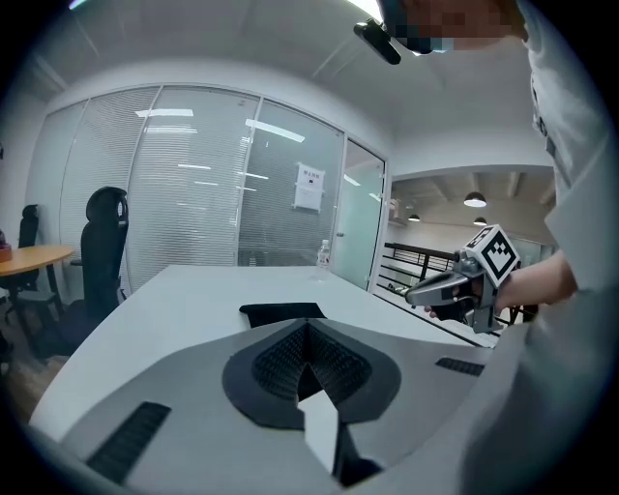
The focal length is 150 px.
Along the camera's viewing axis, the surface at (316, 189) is 154 centimetres out.
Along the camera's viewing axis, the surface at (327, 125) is 145 centimetres out.
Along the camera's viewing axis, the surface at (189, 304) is 38 centimetres out.
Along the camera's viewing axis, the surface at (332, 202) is 166 centimetres out.
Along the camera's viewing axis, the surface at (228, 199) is 116 centimetres out.
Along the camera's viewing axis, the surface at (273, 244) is 142 centimetres out.
